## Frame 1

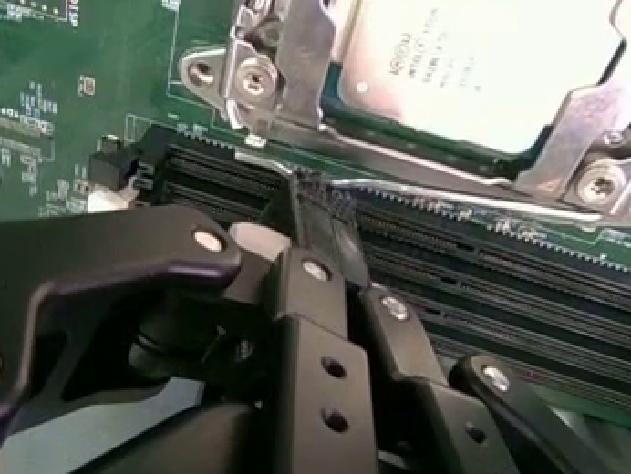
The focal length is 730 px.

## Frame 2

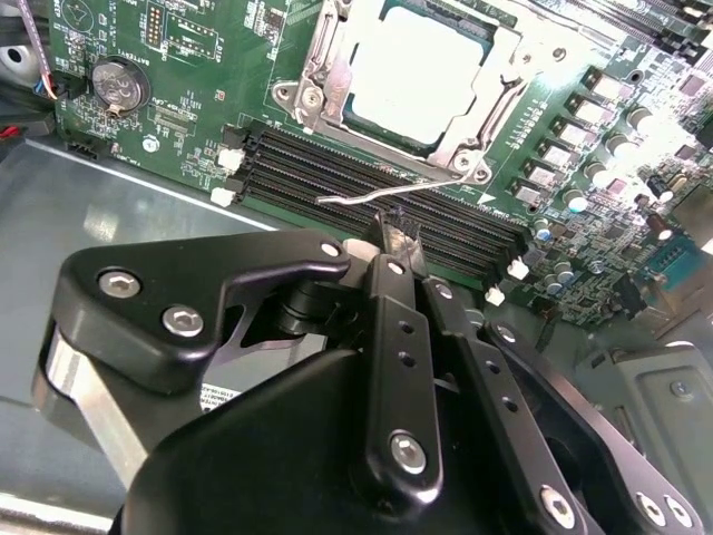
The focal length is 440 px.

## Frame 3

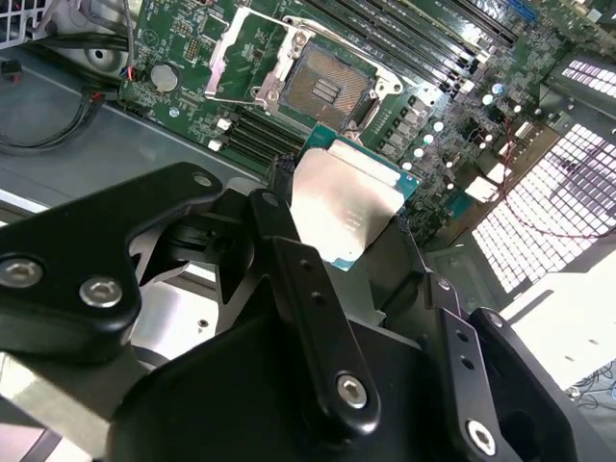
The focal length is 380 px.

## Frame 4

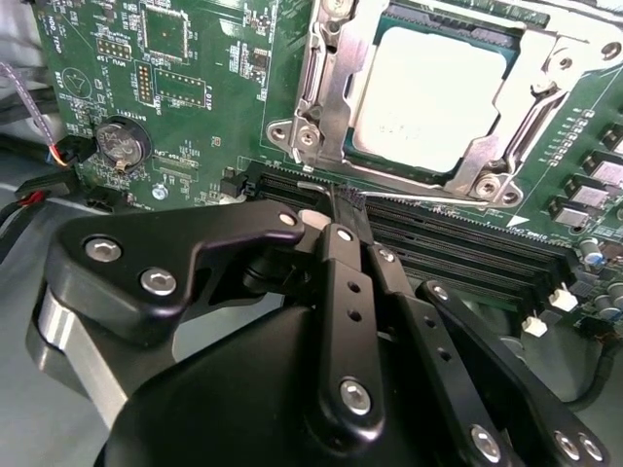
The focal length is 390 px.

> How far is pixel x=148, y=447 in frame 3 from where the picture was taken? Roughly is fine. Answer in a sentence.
The distance between the lens and pixel x=148, y=447 in frame 3 is 5 cm.
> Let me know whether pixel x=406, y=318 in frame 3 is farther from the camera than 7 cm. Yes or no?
Yes
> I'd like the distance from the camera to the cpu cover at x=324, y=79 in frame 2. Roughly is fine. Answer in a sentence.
The depth of the cpu cover at x=324, y=79 in frame 2 is 17 cm.
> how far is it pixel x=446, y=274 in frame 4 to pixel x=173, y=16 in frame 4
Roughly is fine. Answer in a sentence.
Pixel x=173, y=16 in frame 4 lies at a distance from pixel x=446, y=274 in frame 4 of about 15 cm.
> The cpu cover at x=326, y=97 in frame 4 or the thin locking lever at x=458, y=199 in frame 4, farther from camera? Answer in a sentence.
Of the cpu cover at x=326, y=97 in frame 4 and the thin locking lever at x=458, y=199 in frame 4, the one with the larger depth is the thin locking lever.
